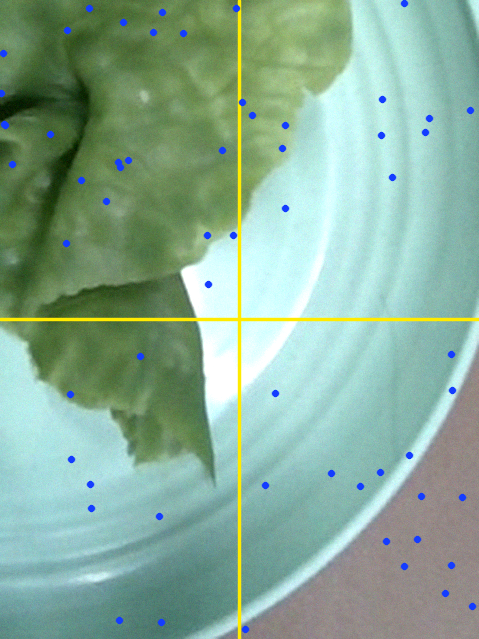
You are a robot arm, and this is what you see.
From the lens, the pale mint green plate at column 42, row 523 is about 19cm away.
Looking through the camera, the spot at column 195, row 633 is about 18cm away.
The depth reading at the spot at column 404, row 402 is 18cm.
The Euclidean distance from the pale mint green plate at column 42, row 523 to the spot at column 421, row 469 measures 9cm.
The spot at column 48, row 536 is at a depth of 19cm.
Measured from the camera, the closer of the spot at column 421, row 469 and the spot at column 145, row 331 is the spot at column 145, row 331.
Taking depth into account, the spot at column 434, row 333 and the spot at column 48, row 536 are 9cm apart.
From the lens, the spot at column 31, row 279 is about 16cm away.
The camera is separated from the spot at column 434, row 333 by 18cm.
